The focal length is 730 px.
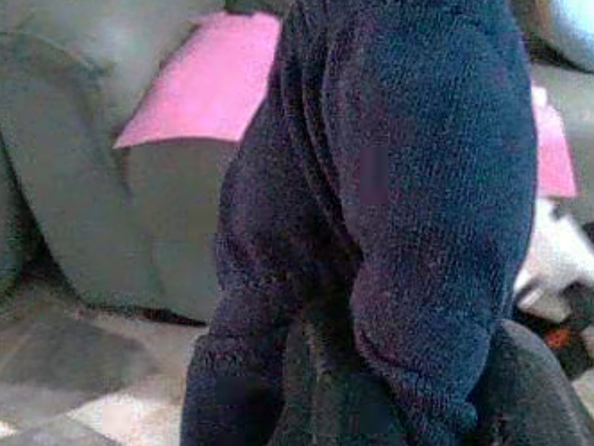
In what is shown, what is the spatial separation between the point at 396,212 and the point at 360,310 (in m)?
0.011

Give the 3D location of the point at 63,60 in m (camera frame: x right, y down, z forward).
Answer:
(-0.287, -0.199, 0.938)

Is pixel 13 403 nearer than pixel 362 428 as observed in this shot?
No

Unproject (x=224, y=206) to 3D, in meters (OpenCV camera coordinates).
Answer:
(-0.011, -0.002, 0.114)

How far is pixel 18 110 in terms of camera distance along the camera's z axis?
3.330 feet

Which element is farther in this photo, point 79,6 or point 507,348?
point 79,6

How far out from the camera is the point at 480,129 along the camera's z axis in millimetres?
70

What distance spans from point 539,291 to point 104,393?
951mm

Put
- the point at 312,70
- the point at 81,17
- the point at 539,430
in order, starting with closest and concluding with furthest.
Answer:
the point at 539,430, the point at 312,70, the point at 81,17

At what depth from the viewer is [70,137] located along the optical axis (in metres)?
1.012

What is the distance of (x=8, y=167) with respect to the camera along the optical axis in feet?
3.536

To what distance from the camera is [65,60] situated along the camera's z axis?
937mm

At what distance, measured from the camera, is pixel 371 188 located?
0.074 metres

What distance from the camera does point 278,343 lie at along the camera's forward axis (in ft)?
0.338

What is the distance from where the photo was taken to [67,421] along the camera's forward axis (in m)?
1.054

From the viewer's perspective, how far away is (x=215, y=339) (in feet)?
0.360

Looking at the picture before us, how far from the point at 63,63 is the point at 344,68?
92.7 centimetres

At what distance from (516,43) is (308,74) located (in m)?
0.026

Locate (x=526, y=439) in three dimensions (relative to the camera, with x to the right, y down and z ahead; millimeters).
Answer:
(20, 19, 60)

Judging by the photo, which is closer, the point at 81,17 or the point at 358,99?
the point at 358,99

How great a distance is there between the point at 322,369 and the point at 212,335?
45mm

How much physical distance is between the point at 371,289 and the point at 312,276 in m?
0.028

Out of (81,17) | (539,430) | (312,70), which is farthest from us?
(81,17)
